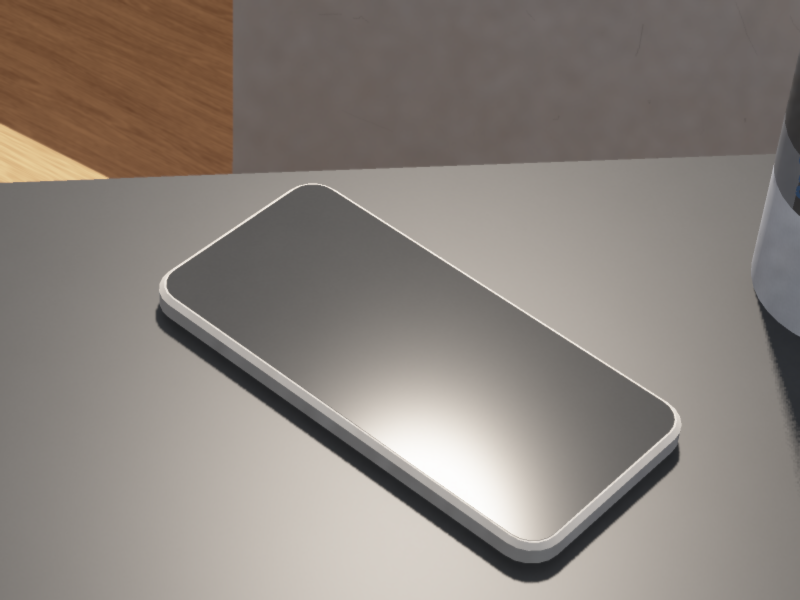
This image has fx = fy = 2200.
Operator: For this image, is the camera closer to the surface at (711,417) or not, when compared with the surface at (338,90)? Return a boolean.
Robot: True
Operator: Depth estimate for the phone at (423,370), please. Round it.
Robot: The phone at (423,370) sits 0.60 metres from the camera.
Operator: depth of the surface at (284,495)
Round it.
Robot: The range from the camera to the surface at (284,495) is 0.58 metres.
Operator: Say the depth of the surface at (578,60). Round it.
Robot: The surface at (578,60) appears at a camera distance of 1.40 metres.
